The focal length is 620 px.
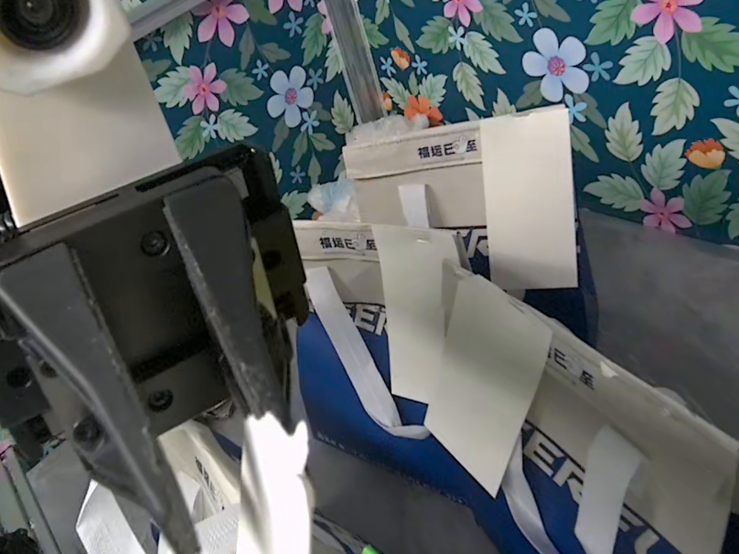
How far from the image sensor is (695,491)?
31.4 cm

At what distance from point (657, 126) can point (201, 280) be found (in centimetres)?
70.4

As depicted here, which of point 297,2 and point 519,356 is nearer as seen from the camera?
point 519,356

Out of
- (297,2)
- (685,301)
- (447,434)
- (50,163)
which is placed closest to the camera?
(50,163)

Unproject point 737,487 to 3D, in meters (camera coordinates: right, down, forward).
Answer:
(0.164, 0.089, 0.309)

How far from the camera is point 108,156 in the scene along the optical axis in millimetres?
162

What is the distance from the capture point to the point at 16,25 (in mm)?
121

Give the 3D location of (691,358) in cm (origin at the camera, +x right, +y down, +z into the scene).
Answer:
(30.7, 7.2, 64.9)

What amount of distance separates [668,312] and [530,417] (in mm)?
370

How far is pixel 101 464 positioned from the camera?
0.163 meters

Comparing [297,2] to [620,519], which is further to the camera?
[297,2]

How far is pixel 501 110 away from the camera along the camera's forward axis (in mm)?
866

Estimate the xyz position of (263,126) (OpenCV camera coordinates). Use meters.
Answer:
(-0.169, -0.222, 0.944)

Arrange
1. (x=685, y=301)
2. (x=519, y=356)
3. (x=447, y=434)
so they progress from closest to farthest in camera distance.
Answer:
(x=519, y=356)
(x=447, y=434)
(x=685, y=301)

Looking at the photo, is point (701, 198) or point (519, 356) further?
point (701, 198)

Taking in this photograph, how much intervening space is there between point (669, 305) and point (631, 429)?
0.416 meters

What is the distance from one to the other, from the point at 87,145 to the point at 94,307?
43mm

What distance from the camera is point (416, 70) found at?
0.931m

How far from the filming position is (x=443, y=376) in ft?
1.460

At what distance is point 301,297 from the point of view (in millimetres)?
205

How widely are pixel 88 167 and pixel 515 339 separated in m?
0.285

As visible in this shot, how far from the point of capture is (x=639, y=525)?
1.151 ft

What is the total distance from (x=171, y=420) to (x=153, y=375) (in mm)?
13
